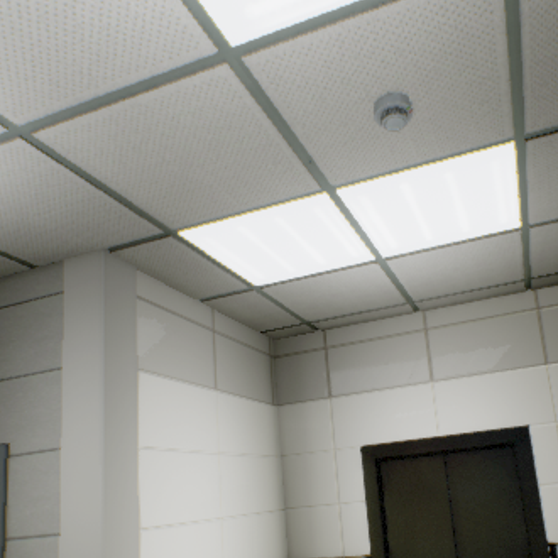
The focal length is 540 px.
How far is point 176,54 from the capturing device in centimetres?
222

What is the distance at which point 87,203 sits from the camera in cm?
313

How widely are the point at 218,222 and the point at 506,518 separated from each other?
331cm

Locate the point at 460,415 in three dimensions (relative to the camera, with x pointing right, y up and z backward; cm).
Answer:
(160, -119, -446)

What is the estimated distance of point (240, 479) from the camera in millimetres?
4341

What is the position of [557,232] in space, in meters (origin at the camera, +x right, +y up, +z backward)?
(1.90, 0.31, -3.56)

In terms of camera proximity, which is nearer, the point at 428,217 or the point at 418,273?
the point at 428,217

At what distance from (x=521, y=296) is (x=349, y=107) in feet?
9.61

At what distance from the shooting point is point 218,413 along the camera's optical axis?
14.1 feet

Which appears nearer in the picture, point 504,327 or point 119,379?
point 119,379

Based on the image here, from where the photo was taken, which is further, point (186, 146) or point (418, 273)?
point (418, 273)

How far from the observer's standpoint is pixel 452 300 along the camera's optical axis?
15.4 ft

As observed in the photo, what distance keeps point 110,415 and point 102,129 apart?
5.16 ft

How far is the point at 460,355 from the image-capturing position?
4636mm

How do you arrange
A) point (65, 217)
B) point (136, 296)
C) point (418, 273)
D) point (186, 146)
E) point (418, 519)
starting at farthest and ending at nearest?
point (418, 519), point (418, 273), point (136, 296), point (65, 217), point (186, 146)

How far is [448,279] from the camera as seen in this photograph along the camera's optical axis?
4.26 metres

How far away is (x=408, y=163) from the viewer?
2.83 meters

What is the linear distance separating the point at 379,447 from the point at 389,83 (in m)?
3.29

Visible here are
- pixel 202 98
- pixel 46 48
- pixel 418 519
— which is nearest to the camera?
pixel 46 48

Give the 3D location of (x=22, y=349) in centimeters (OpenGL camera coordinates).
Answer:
(-158, -48, -367)

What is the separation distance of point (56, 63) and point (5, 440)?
2.31 meters

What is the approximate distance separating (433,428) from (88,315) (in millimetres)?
2906

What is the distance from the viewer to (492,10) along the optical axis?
202 centimetres
